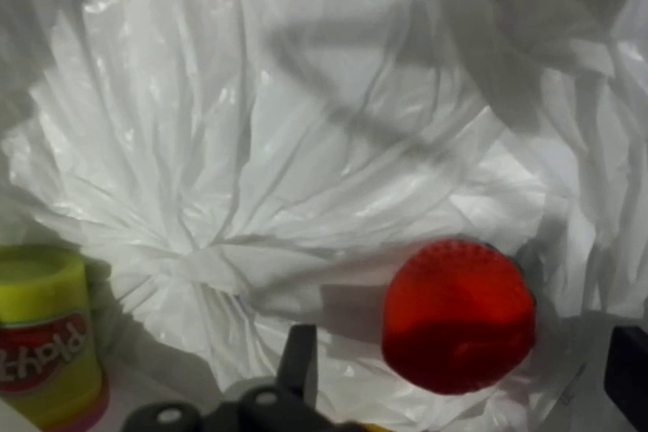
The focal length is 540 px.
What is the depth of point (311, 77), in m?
0.15
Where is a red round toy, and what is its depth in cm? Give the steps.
Pixel: (459, 317)
Endpoints: (456, 394), (460, 240)
Span in the image = sqrt((460 - 456)^2 + (394 - 240)^2) = 154 px
True span ≈ 4.5 cm
Distance = focal length * true span / span in the image = 540 * 4.5 / 154 = 15.8 cm
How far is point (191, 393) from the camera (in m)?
0.21
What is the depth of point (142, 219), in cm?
17.9
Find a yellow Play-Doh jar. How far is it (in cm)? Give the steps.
Pixel: (24, 326)
Endpoints: (5, 245), (37, 428)
Span in the image = sqrt((37 - 5)^2 + (428 - 245)^2) = 186 px
True span ≈ 6.1 cm
Distance = focal length * true span / span in the image = 540 * 6.1 / 186 = 17.7 cm
